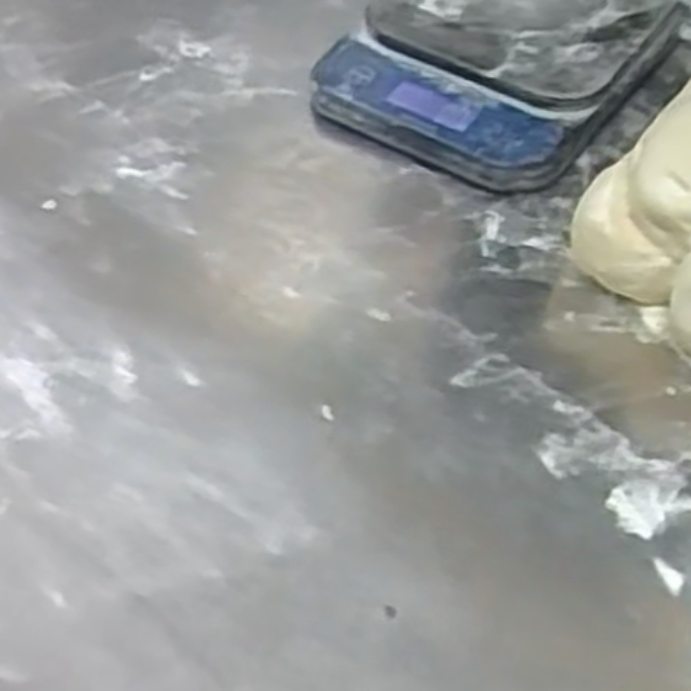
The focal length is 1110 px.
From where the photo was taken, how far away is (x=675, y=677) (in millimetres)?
426

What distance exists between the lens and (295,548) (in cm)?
45.3

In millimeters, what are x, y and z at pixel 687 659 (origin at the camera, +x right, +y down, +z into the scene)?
(127, 117, 430)

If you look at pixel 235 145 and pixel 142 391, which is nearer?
pixel 142 391

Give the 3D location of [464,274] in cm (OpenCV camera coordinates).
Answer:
(5.9, -3.5, 55.9)

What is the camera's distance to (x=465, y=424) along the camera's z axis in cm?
49.9

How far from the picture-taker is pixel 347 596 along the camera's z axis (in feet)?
1.442

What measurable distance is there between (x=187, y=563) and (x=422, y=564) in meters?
0.094

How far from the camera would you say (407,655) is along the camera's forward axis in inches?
16.80

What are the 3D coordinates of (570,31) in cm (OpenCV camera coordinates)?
(12.8, -18.0, 64.3)

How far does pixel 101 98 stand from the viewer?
0.646 m

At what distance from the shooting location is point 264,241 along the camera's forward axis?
0.573 m

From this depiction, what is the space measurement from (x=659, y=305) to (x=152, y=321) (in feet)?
0.798

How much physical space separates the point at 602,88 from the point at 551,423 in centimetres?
21.5

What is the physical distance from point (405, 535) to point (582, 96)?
28.4 cm

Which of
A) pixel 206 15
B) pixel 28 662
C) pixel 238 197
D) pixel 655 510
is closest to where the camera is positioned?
pixel 28 662

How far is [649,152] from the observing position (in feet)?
1.741

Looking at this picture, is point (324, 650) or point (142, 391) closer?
point (324, 650)

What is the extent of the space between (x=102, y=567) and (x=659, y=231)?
11.49 inches

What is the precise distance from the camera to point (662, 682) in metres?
0.424

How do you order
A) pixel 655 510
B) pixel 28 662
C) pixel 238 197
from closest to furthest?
pixel 28 662 → pixel 655 510 → pixel 238 197

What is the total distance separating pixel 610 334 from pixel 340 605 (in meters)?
0.198
